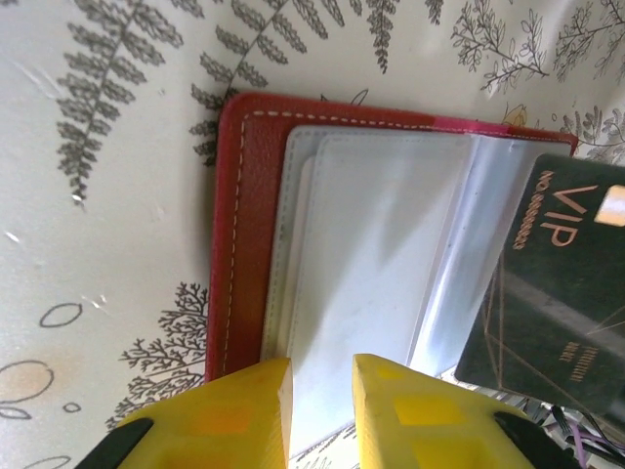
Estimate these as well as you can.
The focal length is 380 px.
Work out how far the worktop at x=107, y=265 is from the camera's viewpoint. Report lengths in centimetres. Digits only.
6.7

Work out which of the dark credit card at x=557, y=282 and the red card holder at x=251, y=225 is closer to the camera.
red card holder

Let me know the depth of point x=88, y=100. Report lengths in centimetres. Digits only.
5.6

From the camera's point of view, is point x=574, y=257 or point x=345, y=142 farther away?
point x=574, y=257

